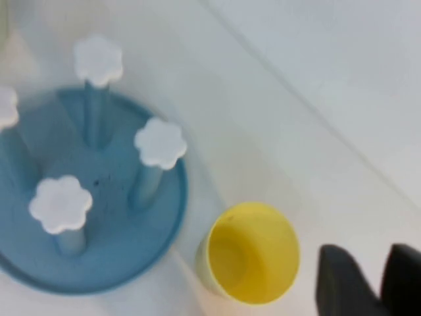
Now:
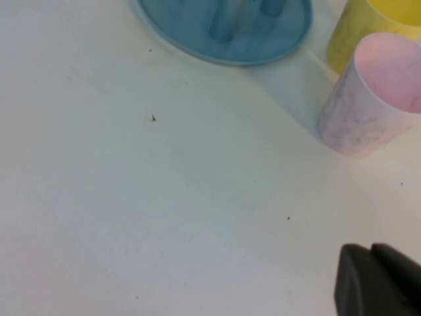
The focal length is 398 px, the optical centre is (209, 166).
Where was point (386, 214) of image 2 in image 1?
out of view
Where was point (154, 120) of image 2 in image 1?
out of view
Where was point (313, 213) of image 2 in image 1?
out of view
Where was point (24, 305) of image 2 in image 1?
out of view
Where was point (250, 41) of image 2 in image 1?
[108, 251]
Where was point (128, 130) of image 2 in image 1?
out of view
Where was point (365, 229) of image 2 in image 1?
out of view
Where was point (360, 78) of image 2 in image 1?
out of view
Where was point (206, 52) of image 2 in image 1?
[48, 276]
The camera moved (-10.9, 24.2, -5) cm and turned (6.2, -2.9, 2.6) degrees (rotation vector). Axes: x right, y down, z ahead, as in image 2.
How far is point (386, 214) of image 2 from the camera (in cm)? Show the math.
Same point in image 1: out of view, so can't triangulate
Depth by eye ~ 34.6 cm
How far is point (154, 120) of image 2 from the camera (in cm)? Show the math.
Same point in image 1: out of view, so can't triangulate
Depth by eye ~ 34.0 cm
